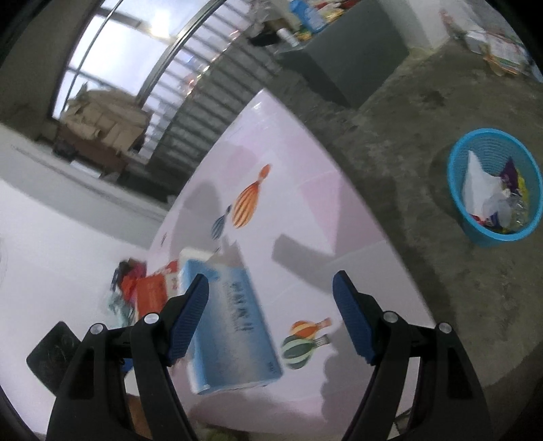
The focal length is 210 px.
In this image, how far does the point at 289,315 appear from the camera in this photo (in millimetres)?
177

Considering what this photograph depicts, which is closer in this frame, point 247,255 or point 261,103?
point 247,255

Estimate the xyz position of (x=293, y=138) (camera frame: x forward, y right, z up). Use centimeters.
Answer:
(27.1, 3.5, 12.0)

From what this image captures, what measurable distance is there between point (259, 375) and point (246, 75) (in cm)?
242.3

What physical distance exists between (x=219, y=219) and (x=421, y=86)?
3.368 feet

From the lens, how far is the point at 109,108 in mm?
1302

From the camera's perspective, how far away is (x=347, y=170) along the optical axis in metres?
0.812

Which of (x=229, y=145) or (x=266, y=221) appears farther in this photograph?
(x=229, y=145)

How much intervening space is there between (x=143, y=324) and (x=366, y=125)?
1.013m

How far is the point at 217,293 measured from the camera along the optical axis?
7.56 inches

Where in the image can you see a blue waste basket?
(492, 233)

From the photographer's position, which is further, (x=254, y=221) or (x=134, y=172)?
(x=134, y=172)

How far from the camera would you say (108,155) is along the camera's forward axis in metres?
1.474

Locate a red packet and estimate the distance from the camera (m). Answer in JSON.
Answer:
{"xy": [153, 292], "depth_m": 0.285}

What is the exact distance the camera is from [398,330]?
0.060 metres

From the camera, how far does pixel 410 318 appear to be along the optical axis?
0.104 m

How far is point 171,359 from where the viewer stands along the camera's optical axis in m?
0.057

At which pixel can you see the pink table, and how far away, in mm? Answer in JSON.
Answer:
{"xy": [305, 176], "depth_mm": 227}

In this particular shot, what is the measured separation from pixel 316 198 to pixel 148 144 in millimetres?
2614

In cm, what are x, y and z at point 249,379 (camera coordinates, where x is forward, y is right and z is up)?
(13.6, -1.5, -12.5)

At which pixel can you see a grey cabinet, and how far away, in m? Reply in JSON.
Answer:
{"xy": [345, 61], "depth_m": 0.663}
